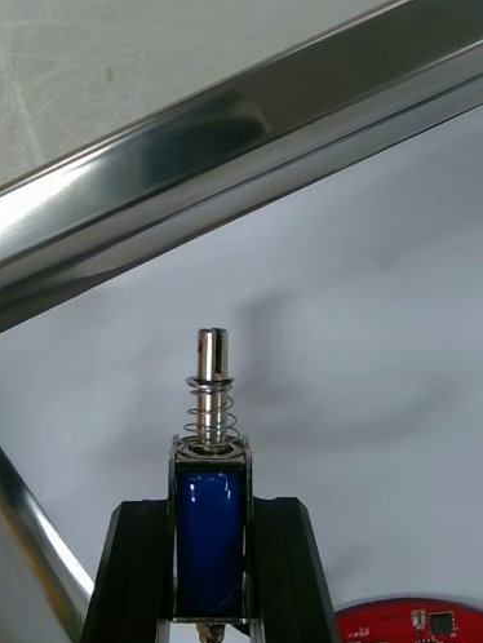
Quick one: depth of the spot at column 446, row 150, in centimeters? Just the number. 11.1
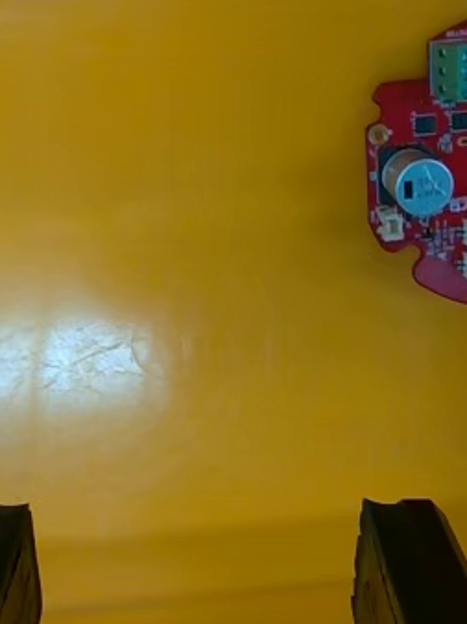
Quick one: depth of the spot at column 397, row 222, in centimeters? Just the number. 21.0
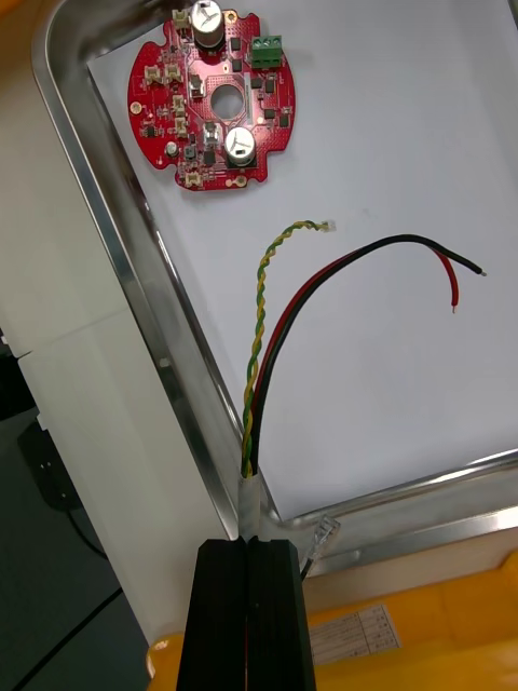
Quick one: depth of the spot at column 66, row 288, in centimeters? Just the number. 27.4
